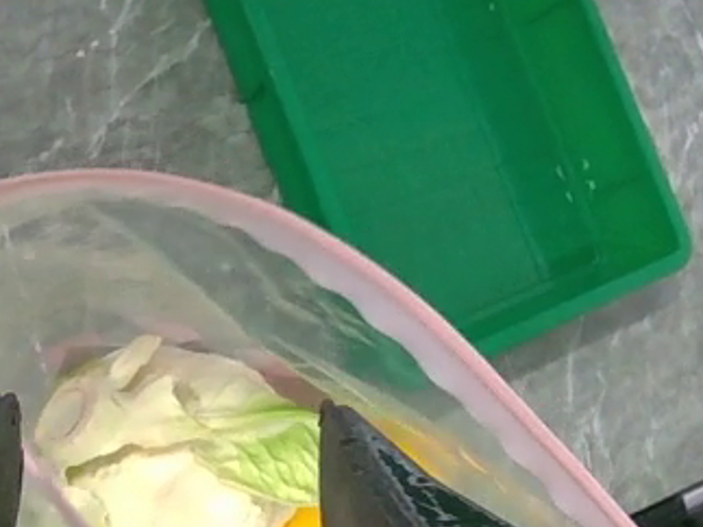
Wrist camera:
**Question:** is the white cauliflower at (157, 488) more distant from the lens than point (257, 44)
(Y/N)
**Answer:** N.

